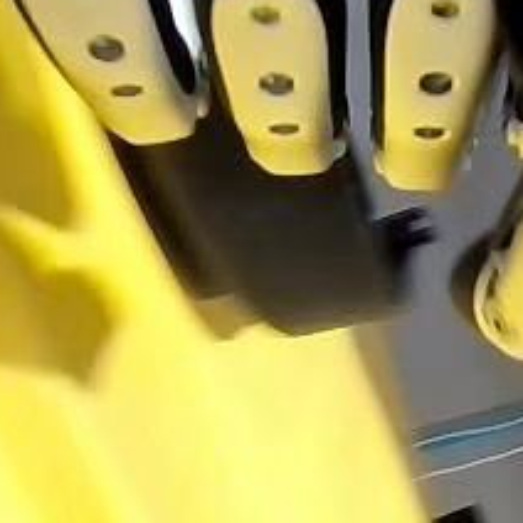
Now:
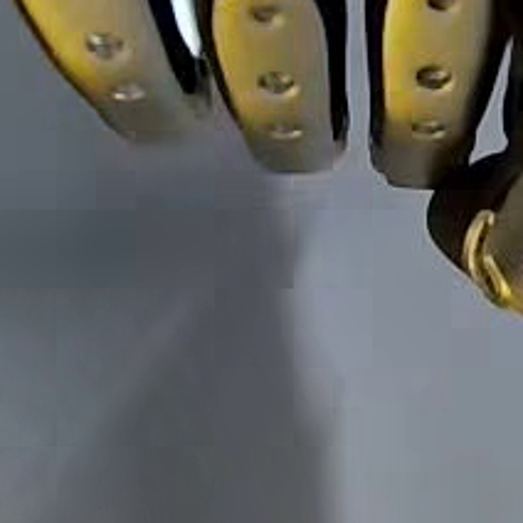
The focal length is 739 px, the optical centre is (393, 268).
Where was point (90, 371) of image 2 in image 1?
hidden
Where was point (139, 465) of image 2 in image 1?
hidden
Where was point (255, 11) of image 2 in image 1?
on the gripper
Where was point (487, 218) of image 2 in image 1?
on the gripper
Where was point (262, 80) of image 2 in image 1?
on the gripper
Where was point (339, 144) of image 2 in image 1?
on the gripper
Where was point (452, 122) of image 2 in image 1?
on the gripper
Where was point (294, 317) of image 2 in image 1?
out of view
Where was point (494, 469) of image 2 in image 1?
out of view
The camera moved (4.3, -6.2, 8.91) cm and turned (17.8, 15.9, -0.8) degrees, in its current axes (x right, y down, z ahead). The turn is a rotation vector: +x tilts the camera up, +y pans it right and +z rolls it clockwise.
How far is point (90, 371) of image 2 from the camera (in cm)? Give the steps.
Match in image 1: hidden, so can't triangulate
Depth: about 61.5 cm
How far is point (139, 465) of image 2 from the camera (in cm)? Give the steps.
Match in image 1: hidden, so can't triangulate
Depth: about 63.2 cm
